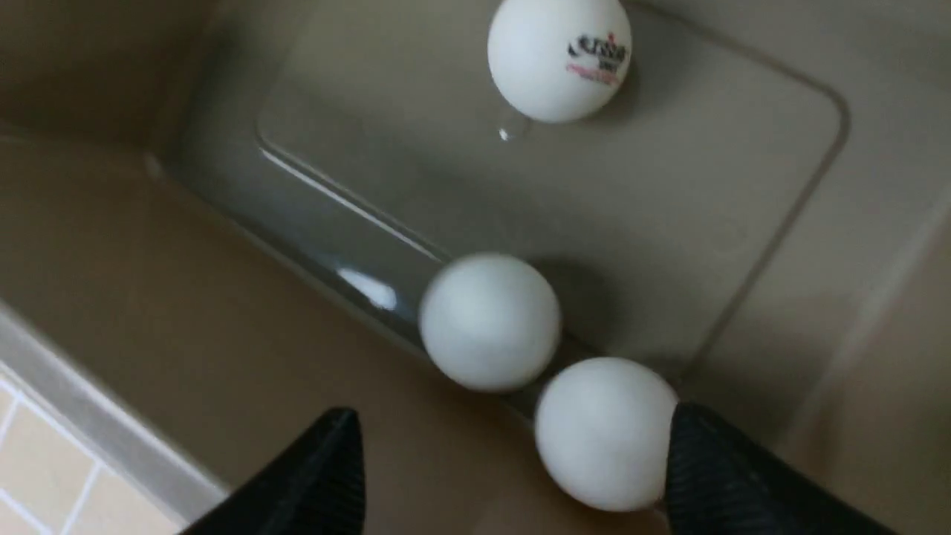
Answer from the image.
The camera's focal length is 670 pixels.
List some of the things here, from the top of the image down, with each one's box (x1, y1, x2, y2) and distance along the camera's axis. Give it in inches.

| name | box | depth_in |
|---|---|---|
| white ping pong ball | [487, 0, 632, 123] | 7.2 |
| white ping pong ball | [419, 253, 560, 392] | 7.0 |
| white ping pong ball | [535, 357, 678, 512] | 6.6 |

